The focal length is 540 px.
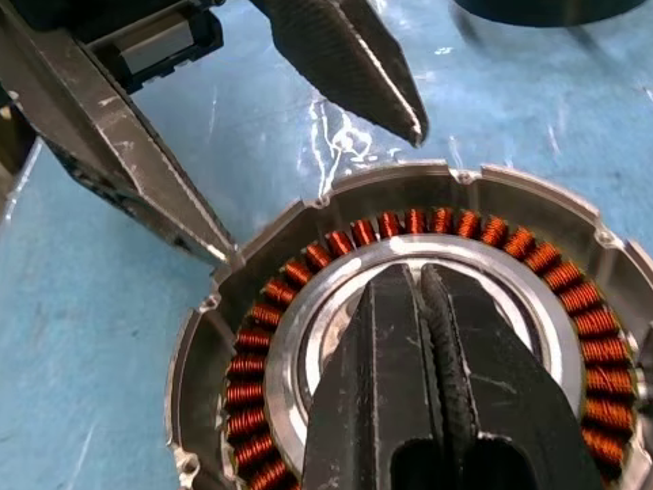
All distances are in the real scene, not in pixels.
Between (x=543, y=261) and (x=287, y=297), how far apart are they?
0.058 metres

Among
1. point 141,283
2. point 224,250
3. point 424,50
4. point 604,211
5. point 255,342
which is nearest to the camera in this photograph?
point 224,250

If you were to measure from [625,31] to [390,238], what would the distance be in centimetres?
15.1

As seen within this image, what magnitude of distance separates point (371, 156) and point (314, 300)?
8.2 cm

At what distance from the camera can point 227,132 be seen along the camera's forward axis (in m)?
0.217

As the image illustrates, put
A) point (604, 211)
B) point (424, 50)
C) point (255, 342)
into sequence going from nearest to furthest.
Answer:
1. point (255, 342)
2. point (604, 211)
3. point (424, 50)

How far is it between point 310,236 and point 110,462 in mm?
78

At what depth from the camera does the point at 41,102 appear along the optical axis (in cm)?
10.2

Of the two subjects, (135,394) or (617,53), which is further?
(617,53)

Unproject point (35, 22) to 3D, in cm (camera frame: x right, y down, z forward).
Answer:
(-5.7, -4.4, 10.6)

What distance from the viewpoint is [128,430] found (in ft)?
0.479

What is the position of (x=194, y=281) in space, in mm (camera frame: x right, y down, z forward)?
(-42, 12, 173)

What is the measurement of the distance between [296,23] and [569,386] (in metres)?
0.095

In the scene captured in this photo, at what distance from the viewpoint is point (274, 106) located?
22.1 centimetres

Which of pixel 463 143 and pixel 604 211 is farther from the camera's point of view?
pixel 463 143

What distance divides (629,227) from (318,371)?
9.7cm

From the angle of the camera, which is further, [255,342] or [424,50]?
[424,50]

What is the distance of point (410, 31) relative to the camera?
0.234 meters

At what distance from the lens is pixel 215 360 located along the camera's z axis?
119 millimetres

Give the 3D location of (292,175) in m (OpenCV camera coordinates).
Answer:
(-0.012, -0.025, 0.193)

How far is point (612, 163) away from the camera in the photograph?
160 millimetres

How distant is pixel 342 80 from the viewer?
119 mm

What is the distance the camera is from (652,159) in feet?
0.518
